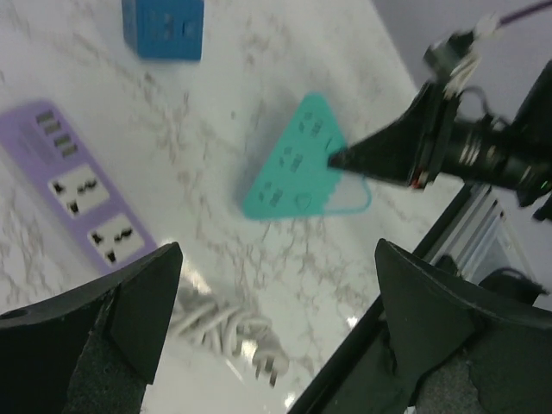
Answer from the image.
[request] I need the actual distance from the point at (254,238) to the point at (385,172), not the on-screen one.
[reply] Roughly 6.3 inches.
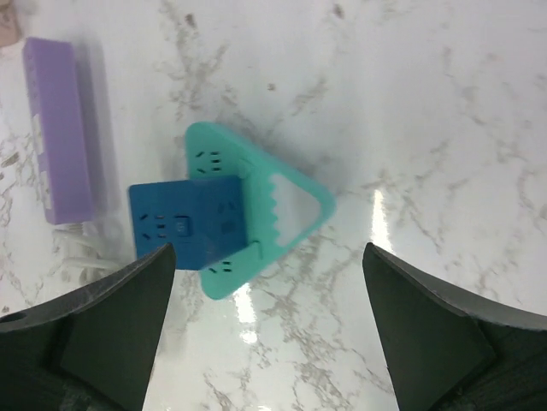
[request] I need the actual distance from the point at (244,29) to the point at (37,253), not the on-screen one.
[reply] Roughly 12.3 inches.
